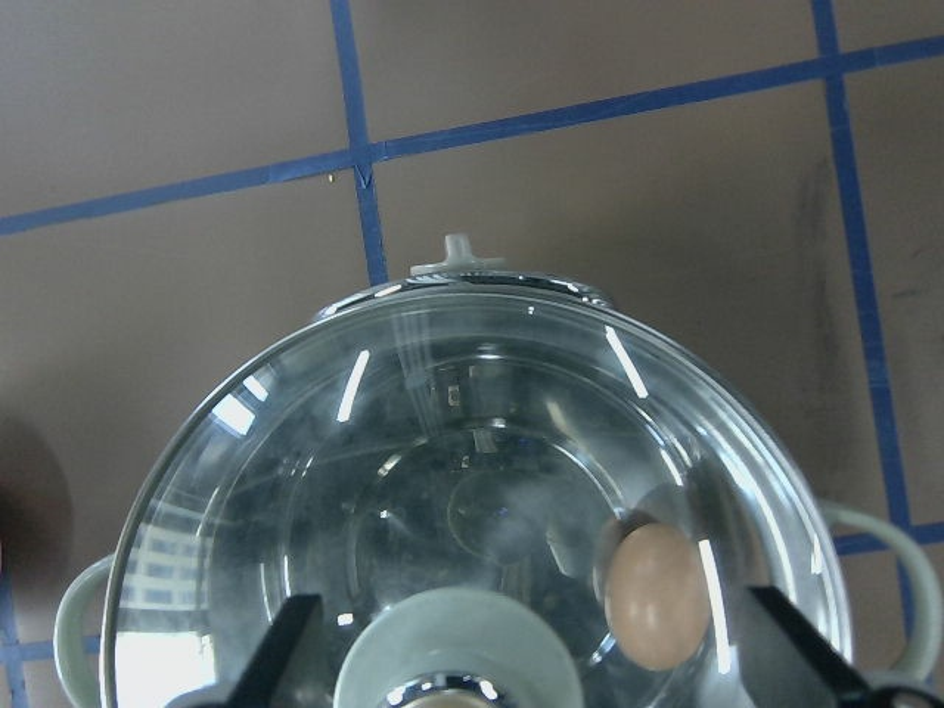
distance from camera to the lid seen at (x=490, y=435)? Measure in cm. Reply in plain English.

Relative to the camera, the lid sits at a depth of 31.3 centimeters.

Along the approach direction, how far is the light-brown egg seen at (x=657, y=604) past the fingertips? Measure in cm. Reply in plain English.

The approach depth from the fingertips to the light-brown egg seen at (x=657, y=604) is about 11.1 centimeters.

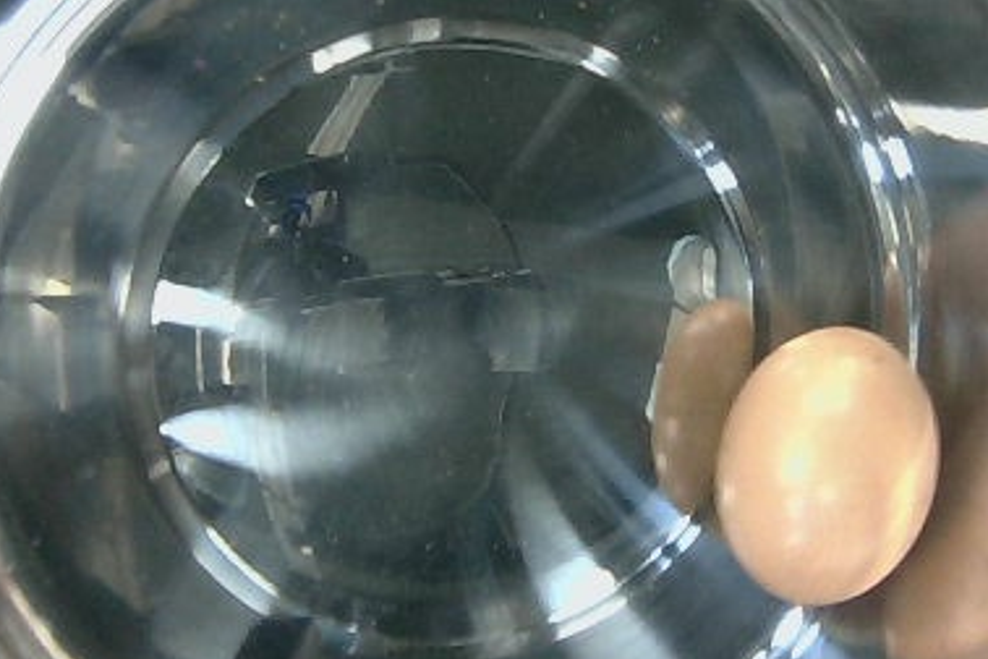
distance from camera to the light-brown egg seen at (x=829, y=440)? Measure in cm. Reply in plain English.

Relative to the camera, the light-brown egg seen at (x=829, y=440) sits at a depth of 23.5 centimeters.

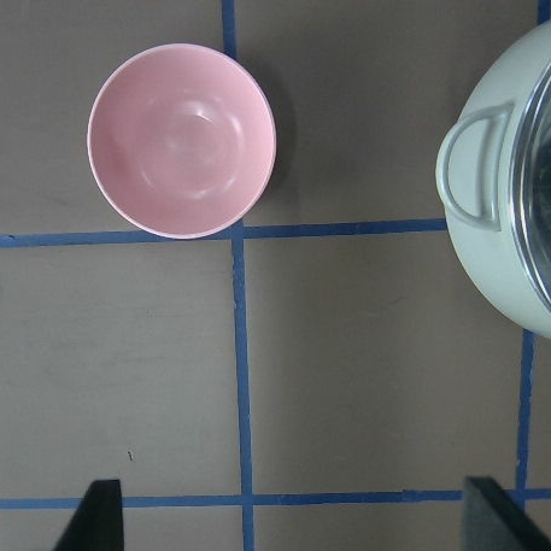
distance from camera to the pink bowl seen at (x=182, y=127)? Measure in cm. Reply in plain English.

Relative to the camera, the pink bowl sits at a depth of 43.8 centimeters.

